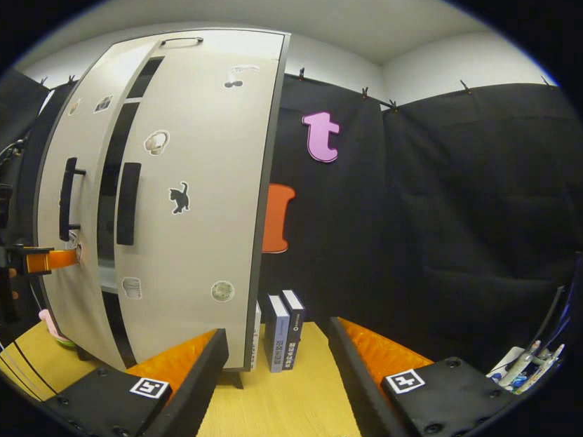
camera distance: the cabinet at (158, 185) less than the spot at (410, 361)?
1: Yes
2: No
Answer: 2: No
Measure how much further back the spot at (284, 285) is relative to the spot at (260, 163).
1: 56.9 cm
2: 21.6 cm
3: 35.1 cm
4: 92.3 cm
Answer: 1: 56.9 cm
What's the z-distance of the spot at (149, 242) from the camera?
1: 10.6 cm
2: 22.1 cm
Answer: 2: 22.1 cm
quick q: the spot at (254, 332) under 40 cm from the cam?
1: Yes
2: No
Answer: 1: Yes
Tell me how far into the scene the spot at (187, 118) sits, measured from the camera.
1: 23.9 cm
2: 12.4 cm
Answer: 1: 23.9 cm
